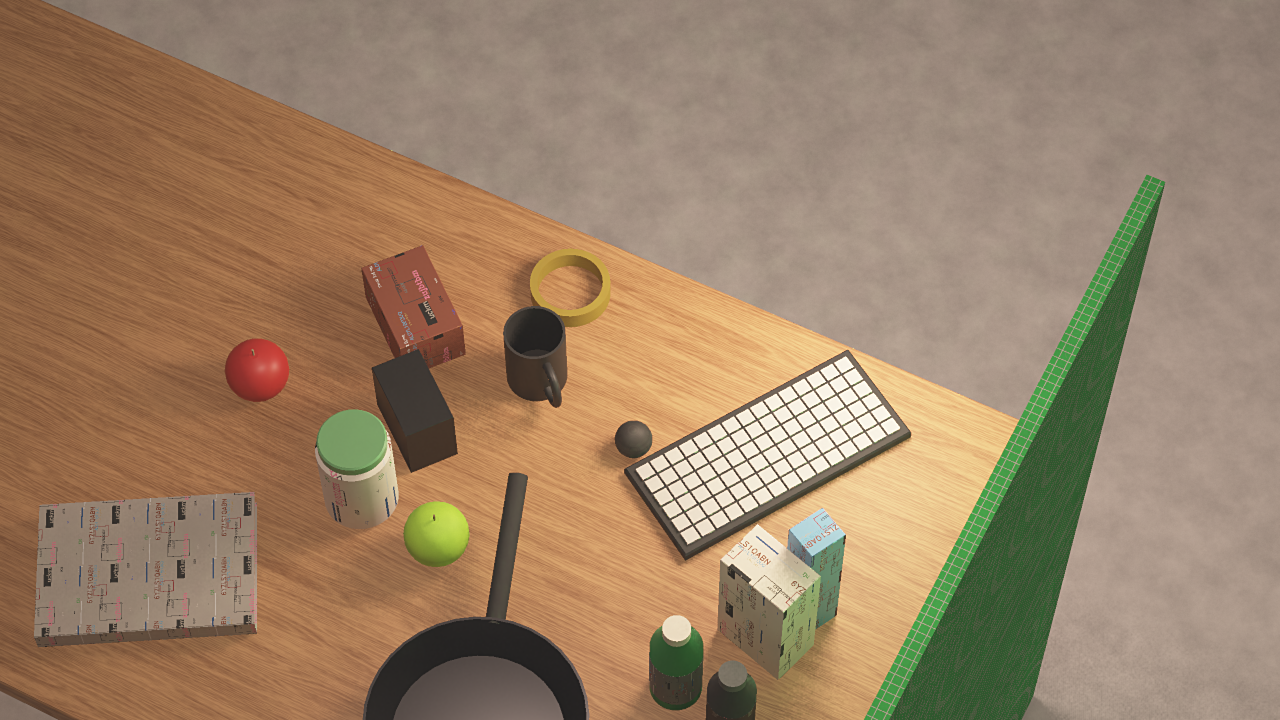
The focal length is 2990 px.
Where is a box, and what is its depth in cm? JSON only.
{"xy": [415, 410], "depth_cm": 331.6}
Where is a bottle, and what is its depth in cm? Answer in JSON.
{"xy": [731, 693], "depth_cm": 310.1}
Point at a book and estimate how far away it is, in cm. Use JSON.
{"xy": [146, 569], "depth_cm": 328.0}
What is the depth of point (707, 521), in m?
3.318
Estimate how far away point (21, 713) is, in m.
3.953
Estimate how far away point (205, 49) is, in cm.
452.0
